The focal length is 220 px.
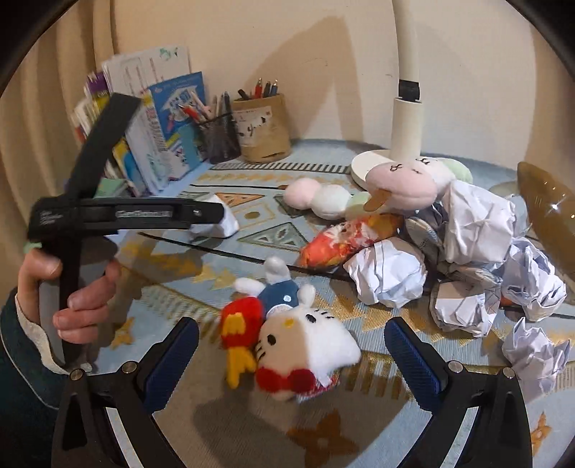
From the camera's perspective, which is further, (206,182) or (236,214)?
(206,182)

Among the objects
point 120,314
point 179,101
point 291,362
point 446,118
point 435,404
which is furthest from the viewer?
point 179,101

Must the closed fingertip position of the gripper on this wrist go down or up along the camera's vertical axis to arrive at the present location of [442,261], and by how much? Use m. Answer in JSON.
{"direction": "up", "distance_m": 0.031}

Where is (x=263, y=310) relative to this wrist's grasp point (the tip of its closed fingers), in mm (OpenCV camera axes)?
(-19, 2, 20)

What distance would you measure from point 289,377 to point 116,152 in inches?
16.50

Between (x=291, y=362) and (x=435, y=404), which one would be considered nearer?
(x=435, y=404)

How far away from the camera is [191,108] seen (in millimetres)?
338

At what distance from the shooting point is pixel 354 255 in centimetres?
17.0

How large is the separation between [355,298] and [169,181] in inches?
16.59

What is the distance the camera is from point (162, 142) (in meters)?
0.324

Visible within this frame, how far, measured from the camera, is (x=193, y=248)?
9.65 inches

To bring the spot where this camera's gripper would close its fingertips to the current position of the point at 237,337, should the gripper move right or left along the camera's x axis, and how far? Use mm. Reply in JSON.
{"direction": "left", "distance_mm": 36}

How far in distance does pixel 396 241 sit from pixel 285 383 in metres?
0.128

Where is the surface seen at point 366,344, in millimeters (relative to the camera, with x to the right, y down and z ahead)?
(58, 69, 152)

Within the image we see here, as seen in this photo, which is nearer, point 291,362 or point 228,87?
point 291,362

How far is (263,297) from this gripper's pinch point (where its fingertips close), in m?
0.036

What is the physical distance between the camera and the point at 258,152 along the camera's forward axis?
0.359 meters

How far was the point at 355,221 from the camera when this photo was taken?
0.583ft

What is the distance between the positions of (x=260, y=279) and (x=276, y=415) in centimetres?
12.2

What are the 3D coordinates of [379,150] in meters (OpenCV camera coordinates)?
(0.158, -0.183, 0.340)

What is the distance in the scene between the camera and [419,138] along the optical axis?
263 millimetres

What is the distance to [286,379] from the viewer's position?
11.0cm

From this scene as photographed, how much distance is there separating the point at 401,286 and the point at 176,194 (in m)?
0.374

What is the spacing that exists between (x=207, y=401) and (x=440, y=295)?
19.2 cm

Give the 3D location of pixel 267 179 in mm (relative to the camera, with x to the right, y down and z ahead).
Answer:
(-36, -118, 337)

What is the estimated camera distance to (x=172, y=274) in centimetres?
22.1

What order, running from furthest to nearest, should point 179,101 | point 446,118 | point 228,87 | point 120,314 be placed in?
point 228,87, point 179,101, point 446,118, point 120,314
